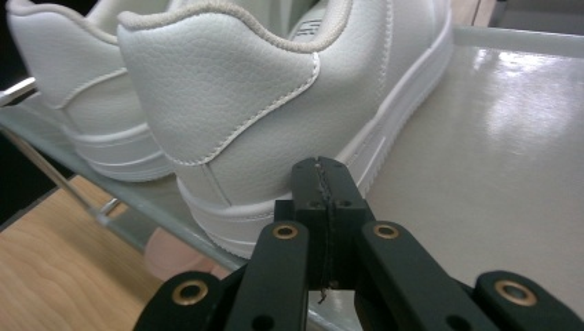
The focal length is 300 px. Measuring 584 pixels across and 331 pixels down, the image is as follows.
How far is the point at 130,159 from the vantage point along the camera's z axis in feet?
0.537

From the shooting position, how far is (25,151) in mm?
313

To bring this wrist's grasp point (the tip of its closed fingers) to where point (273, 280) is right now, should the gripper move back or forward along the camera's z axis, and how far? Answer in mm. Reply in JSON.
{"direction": "back", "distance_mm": 55}

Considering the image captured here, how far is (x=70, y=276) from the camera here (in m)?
0.359

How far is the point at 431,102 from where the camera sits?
0.652 feet

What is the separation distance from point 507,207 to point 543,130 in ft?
0.208

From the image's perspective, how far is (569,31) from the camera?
1.201 metres

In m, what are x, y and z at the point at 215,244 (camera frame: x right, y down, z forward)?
(-0.033, 0.035, 0.132)

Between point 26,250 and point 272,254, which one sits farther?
point 26,250

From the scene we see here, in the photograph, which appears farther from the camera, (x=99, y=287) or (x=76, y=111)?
(x=99, y=287)

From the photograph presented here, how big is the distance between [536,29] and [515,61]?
4.737 ft

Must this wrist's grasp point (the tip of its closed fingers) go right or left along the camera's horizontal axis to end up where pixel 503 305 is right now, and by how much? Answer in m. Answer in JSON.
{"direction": "right", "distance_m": 0.029}

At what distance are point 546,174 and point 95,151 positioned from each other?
0.766 ft

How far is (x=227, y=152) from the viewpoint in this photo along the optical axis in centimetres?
9.1

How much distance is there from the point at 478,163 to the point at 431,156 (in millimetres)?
23

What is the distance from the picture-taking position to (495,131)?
172mm

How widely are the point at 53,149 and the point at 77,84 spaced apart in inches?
4.24

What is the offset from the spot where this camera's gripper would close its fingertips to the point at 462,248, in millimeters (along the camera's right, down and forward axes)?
(66, 28, 18)

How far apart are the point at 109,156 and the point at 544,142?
237 mm

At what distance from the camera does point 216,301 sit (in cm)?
5.5

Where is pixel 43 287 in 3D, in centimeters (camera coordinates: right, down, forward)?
(-29.5, 14.5, 35.4)

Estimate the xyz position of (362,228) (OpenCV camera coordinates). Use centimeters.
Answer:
(1.8, 1.5, 7.3)

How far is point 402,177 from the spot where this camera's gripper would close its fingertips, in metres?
0.073

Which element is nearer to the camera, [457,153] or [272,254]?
[272,254]

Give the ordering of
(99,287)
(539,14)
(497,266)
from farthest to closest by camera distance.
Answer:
(539,14) → (99,287) → (497,266)

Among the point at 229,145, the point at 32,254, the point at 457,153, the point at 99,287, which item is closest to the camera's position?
the point at 229,145

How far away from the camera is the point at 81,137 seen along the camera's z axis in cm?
15.6
